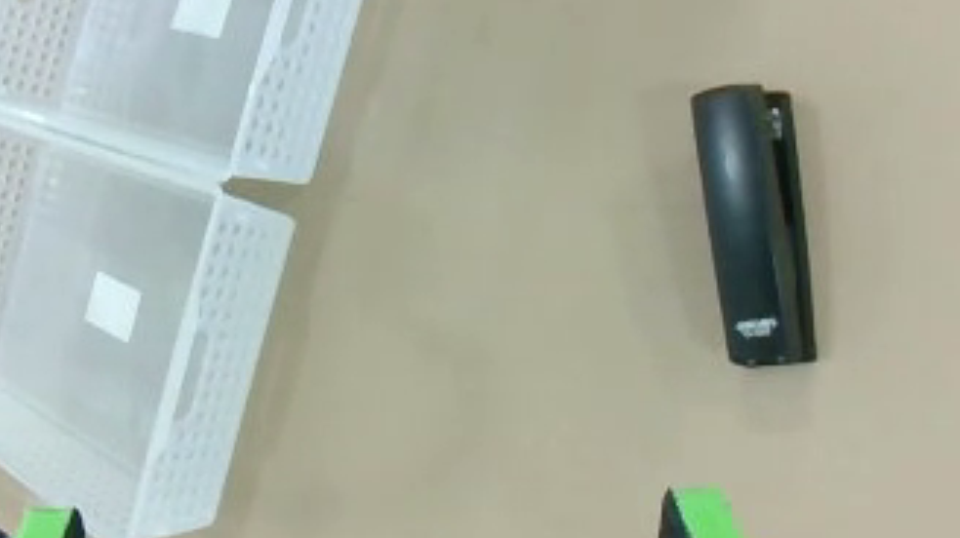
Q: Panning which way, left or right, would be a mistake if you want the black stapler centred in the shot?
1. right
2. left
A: 2
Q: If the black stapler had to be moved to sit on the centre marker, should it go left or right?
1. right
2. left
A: 2
